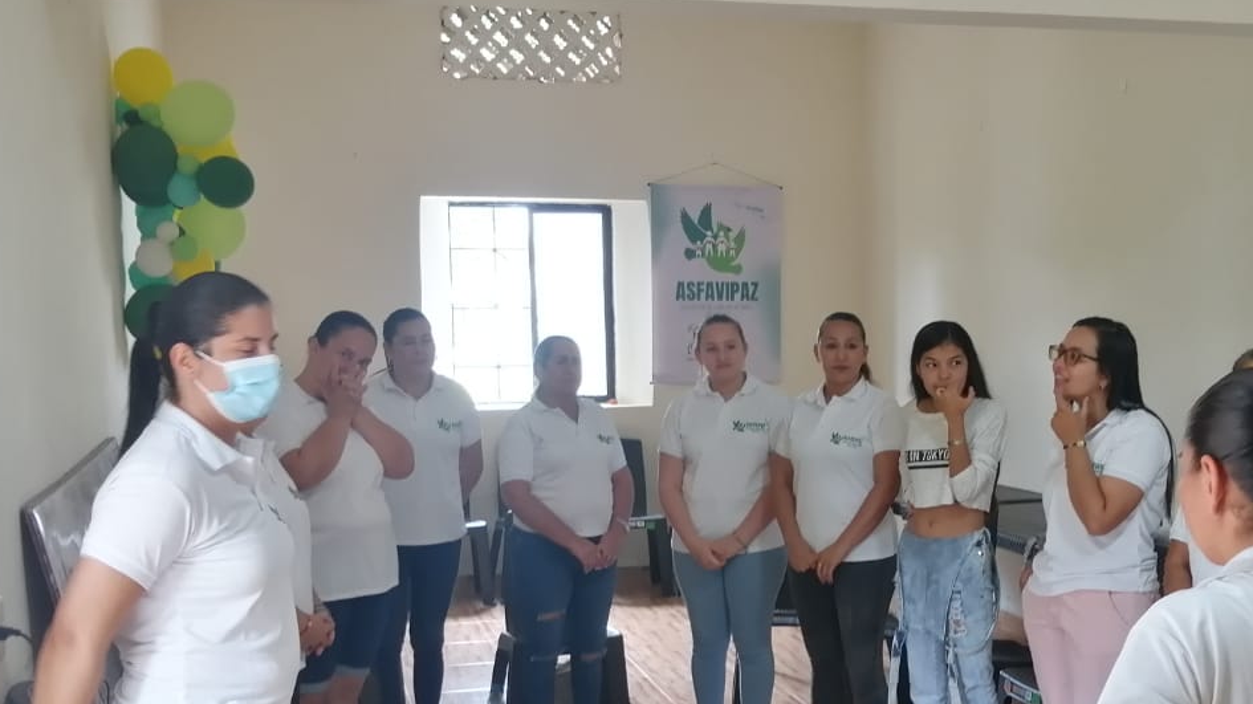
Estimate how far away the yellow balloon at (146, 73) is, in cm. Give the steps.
Edge pixels: (111, 77), (173, 77)
True span ≈ 17.9 cm
Span in pixels = 173 − 111 = 62 px
Focal length ≈ 1500 px
Distance from the camera = focal length × true span / span in pixels = 1500 × 17.9 / 62 = 433.1 cm
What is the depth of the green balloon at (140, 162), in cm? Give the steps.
Edge pixels: (141, 120), (141, 205)
True span ≈ 23.6 cm
Span in pixels = 205 − 120 = 85 px
Distance from the camera = focal length × true span / span in pixels = 1500 × 23.6 / 85 = 416.5 cm
